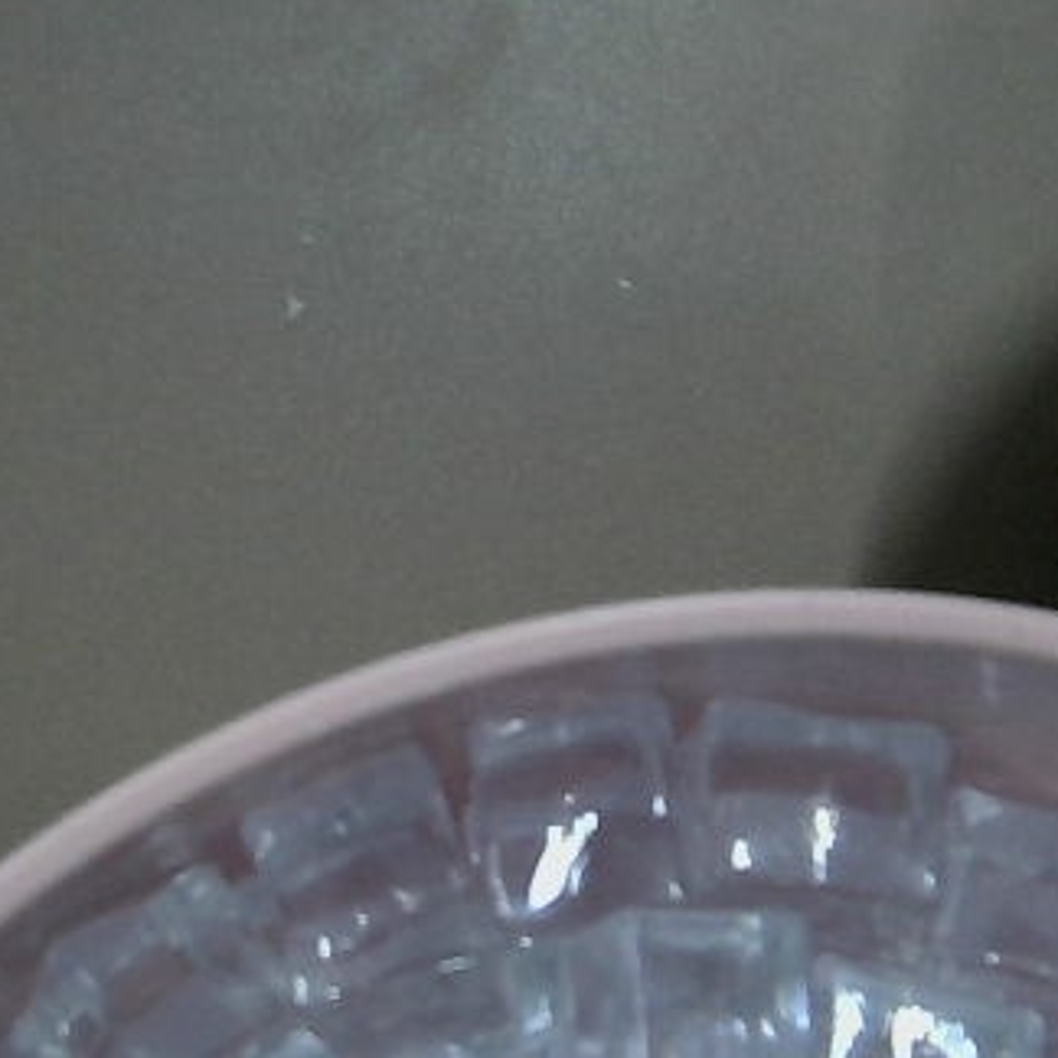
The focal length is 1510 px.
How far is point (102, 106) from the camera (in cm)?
20.8
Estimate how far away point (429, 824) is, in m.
0.153
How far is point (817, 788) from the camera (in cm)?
15.2
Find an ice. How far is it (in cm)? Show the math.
Position in the image: (569, 837)
Edge pixels: (467, 827), (663, 797)
Span in the image = sqrt((663 - 467)**2 + (827 - 797)**2) = 198 px
Physical span ~ 2.0 cm
Depth = focal length * physical span / span in the image = 1510 * 2.0 / 198 = 15.3 cm
